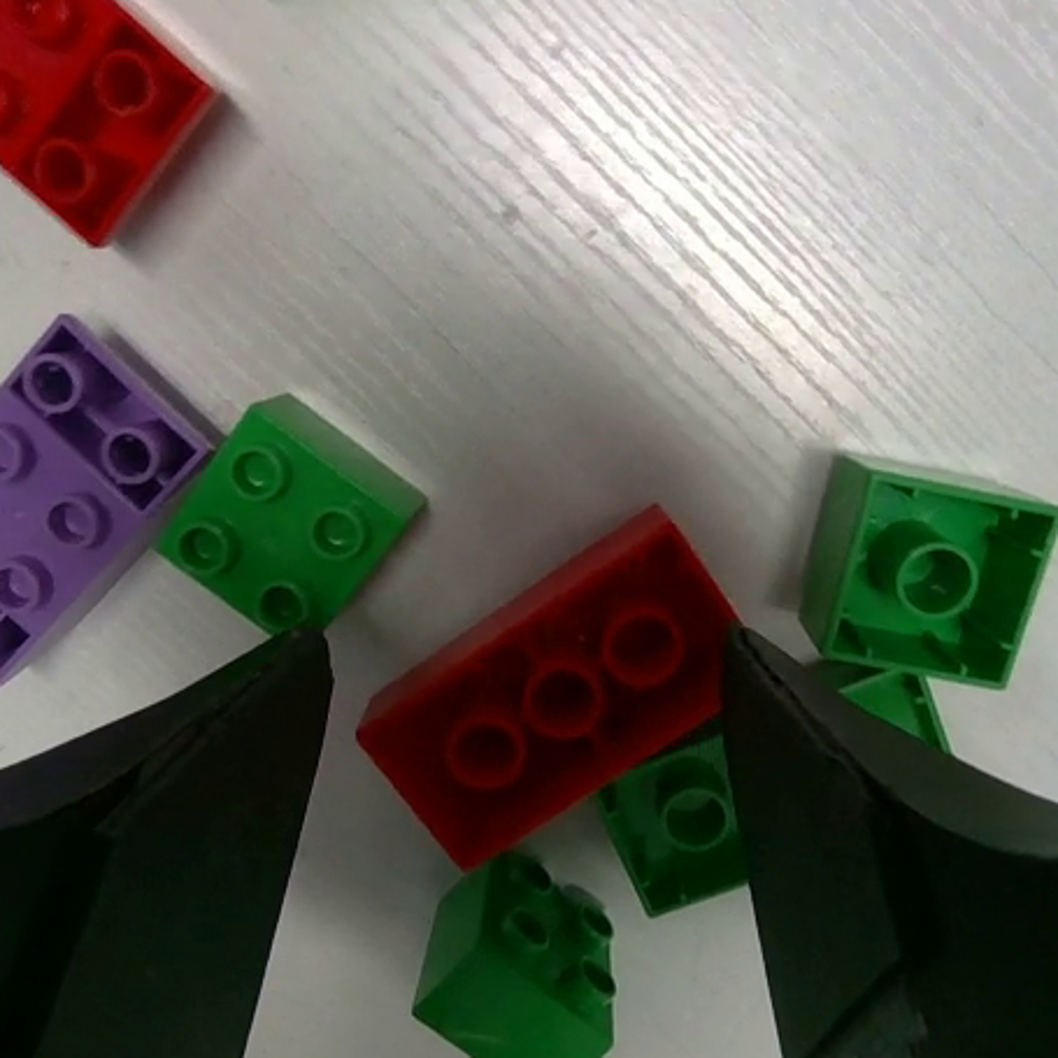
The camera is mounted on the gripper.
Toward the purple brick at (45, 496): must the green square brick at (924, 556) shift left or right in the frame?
left
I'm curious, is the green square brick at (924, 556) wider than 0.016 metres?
Yes.
